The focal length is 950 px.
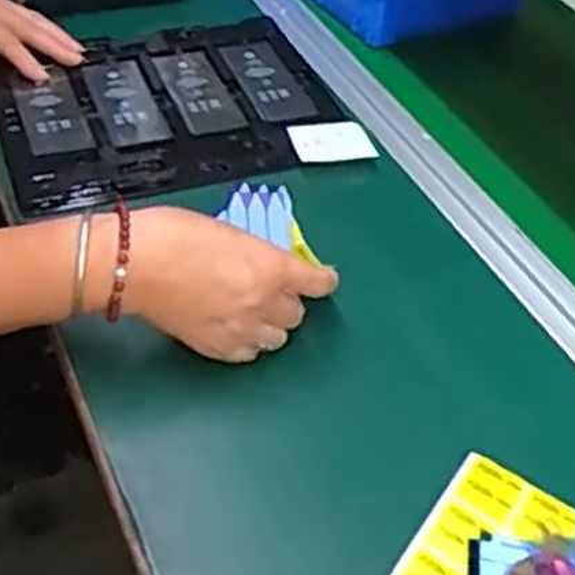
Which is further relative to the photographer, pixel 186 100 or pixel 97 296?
pixel 186 100

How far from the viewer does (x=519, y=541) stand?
1.691 ft

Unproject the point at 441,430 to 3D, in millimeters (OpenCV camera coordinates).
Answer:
(87, 81, 559)

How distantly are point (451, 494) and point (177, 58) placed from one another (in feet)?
1.449

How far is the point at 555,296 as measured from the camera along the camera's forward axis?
636mm

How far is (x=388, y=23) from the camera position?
82.5cm

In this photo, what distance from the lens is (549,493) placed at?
0.541 m

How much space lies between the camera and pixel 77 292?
1.706ft

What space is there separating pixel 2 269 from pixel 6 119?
25.9 centimetres

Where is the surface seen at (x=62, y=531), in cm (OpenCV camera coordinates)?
(-30.0, 32.3, 127.7)

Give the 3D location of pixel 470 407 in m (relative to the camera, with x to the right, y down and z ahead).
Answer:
(0.106, 0.069, 0.569)

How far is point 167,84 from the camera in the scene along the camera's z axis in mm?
770

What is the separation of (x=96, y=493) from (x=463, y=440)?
0.834 metres

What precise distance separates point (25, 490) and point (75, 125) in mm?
729

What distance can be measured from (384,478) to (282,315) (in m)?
0.107

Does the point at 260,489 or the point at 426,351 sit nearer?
the point at 260,489

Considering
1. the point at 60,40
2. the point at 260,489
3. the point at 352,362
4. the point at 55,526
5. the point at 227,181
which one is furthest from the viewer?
the point at 55,526

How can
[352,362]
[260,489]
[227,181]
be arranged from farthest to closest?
[227,181], [352,362], [260,489]

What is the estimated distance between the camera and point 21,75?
76.2 cm

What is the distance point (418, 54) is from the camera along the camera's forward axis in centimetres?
97.1

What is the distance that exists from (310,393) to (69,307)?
0.504 feet

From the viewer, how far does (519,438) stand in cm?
55.7

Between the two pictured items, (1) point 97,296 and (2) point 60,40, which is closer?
(1) point 97,296
